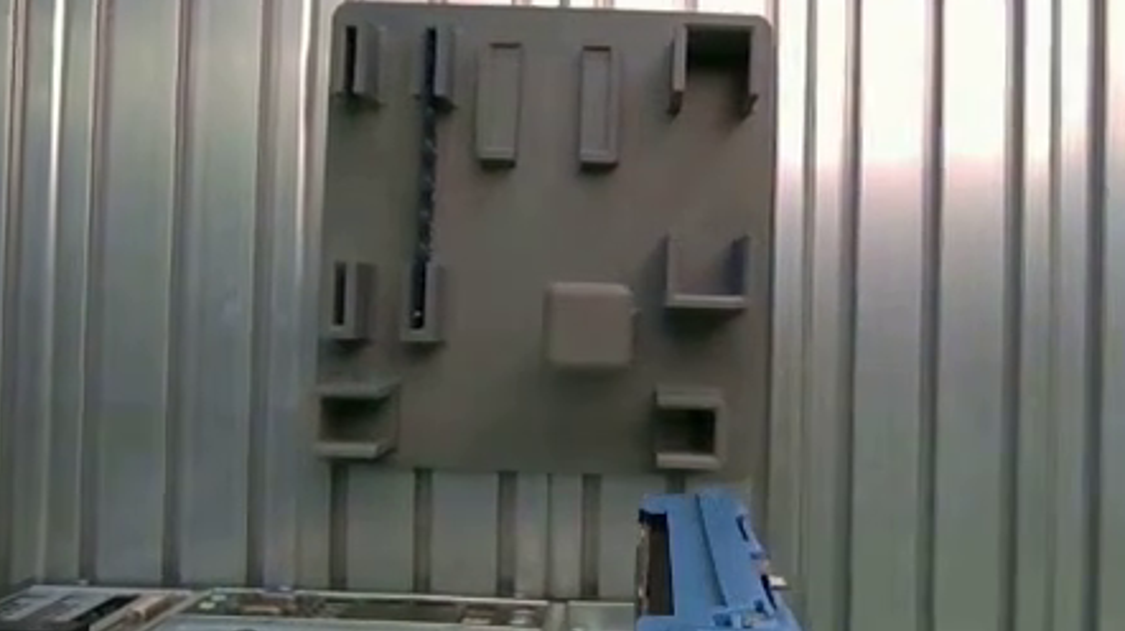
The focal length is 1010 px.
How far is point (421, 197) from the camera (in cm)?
45.8
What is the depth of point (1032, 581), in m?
0.48
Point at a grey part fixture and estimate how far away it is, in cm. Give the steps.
Position in the image: (548, 237)
Edges: (539, 472), (554, 12)
Apparent size = √((554 - 539)² + (472 - 12)²) = 460 px
Actual size ≈ 21.4 cm
Depth = focal length · actual size / apparent size = 1010 · 21.4 / 460 = 47.0 cm
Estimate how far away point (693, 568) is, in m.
0.19
